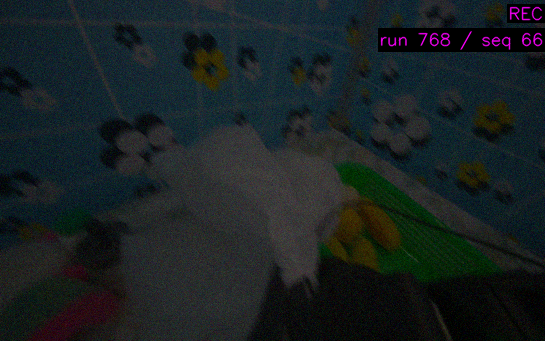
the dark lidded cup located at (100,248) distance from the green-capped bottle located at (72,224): 7.4 cm
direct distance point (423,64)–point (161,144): 78.4 cm
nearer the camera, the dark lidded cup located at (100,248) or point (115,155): the dark lidded cup located at (100,248)
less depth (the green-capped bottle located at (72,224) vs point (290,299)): point (290,299)
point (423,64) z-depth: 59.7 cm
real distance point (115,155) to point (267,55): 42.8 cm
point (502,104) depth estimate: 49.0 cm
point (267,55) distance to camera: 52.3 cm
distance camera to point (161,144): 46.6 cm
